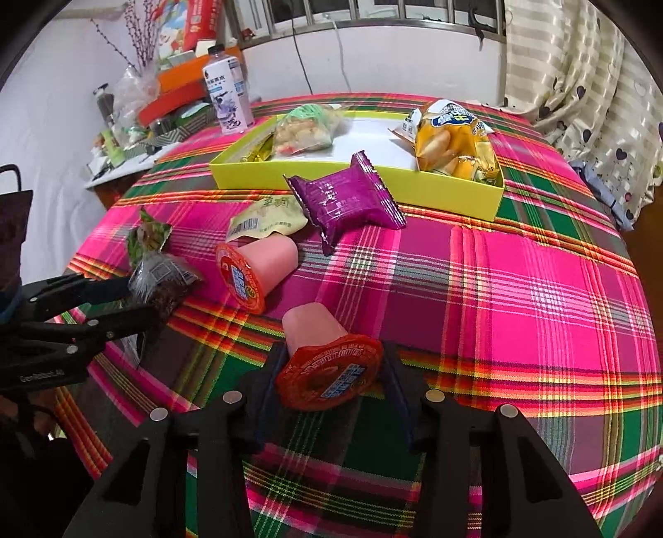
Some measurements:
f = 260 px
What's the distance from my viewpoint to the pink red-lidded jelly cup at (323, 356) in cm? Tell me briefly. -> 8.8 cm or so.
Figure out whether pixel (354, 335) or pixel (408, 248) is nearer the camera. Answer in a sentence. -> I'd say pixel (354, 335).
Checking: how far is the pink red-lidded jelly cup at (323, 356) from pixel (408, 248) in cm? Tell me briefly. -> 10.8 cm
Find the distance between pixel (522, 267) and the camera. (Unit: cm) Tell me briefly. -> Around 14.4 cm.
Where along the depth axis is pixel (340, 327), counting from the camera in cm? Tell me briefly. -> About 11.2 cm.
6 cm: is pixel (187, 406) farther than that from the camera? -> yes
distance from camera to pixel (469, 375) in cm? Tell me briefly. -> Depth: 11.2 cm.
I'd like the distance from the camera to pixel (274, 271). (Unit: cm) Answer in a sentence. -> That's 14.3 cm.
